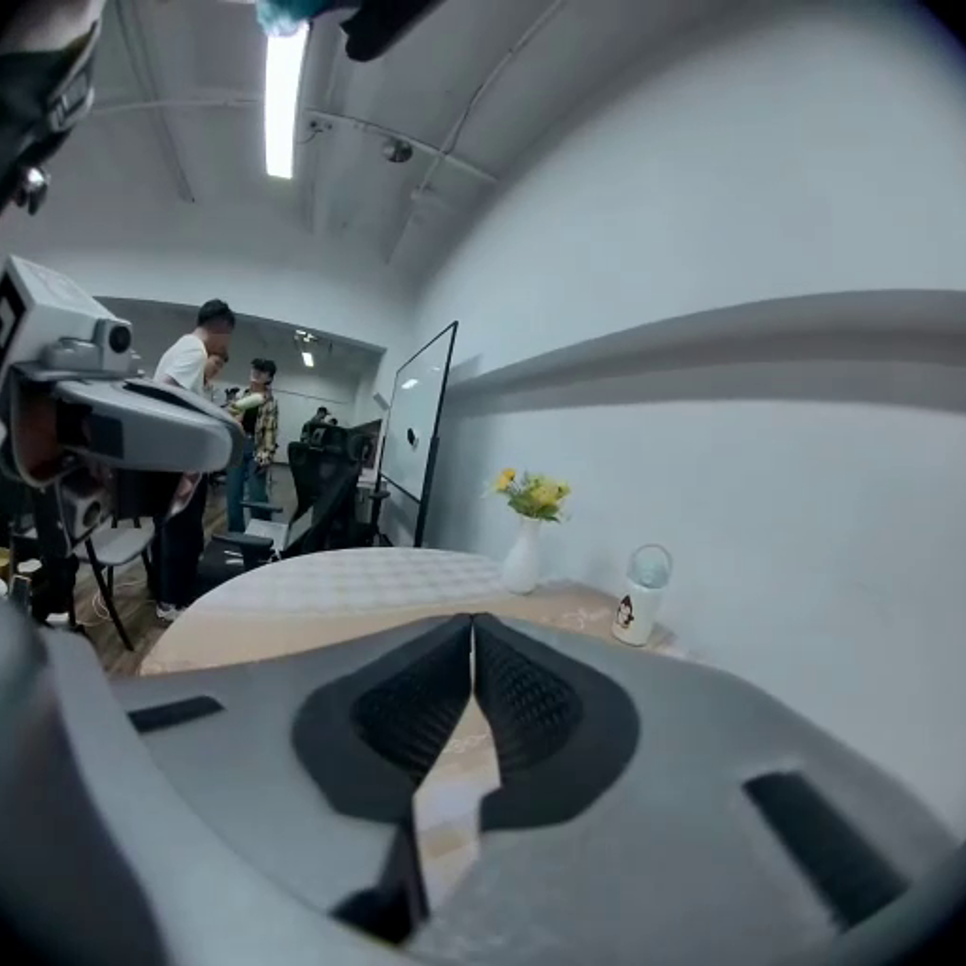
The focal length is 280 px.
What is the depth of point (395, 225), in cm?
246.0
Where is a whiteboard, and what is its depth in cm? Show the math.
Position in the image: (414, 417)
Edge pixels: (399, 490), (426, 345)
Apparent size = sqrt((426 - 399)^2 + (490 - 345)^2) = 147 px
Real size: about 93.6 cm
Depth = focal length * real size / apparent size = 280 * 93.6 / 147 = 178.3 cm
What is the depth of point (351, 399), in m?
5.36
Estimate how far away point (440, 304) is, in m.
2.13
